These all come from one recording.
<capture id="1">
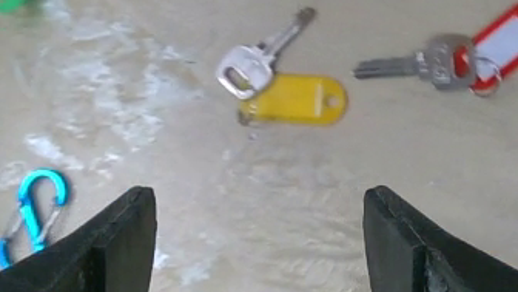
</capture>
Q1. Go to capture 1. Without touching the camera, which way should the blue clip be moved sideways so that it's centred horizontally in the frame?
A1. Right.

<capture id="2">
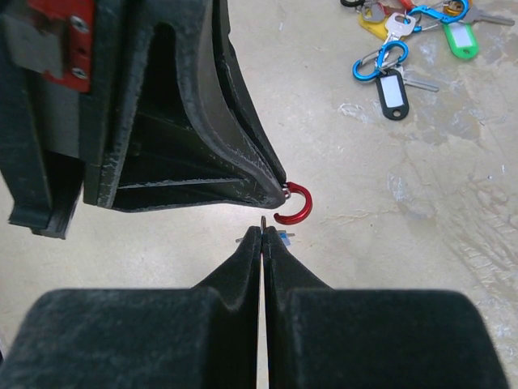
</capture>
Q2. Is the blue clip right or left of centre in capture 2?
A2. Right.

